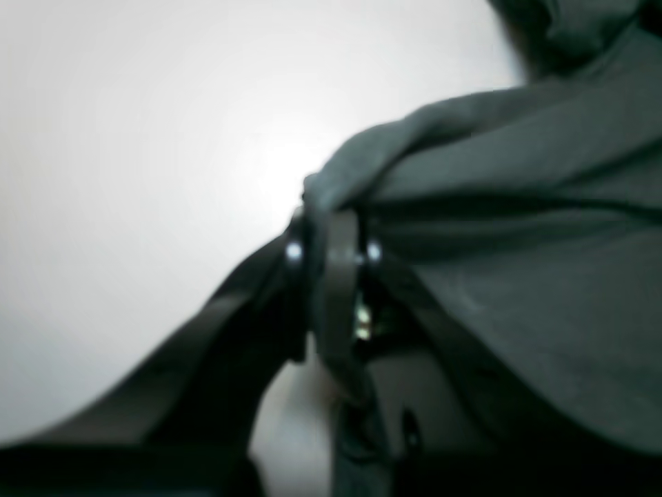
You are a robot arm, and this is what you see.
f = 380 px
Please report the distance between the lens and pixel column 232, row 119. Measure in inches.
Pixel column 232, row 119 sits about 8.0 inches away.
Camera distance of pixel column 72, row 344 in inches?
Somewhere near 7.4 inches.
How far is pixel column 22, row 250 from where the picture was taken in inches?
Close to 7.7 inches.
What depth does the camera see pixel column 115, row 131 at in inches?
It's roughly 8.0 inches from the lens.
In the actual world, pixel column 22, row 250 is how far from pixel column 115, row 131 in inches?
I get 3.2 inches.
Depth estimate for pixel column 371, row 50, please. Measure in inches.
Around 8.3 inches.
Is pixel column 164, row 166 nearer than 5.1 inches to the camera or not? True or false?
false
